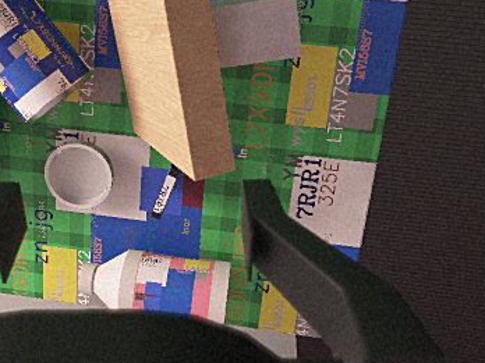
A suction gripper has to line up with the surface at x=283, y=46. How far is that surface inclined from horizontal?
0°
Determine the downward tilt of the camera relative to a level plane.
68°
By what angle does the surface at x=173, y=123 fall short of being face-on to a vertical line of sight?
63°
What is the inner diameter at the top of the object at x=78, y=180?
6 centimeters
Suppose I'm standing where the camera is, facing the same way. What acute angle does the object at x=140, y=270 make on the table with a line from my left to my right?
6°
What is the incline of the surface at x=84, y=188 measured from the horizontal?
0°
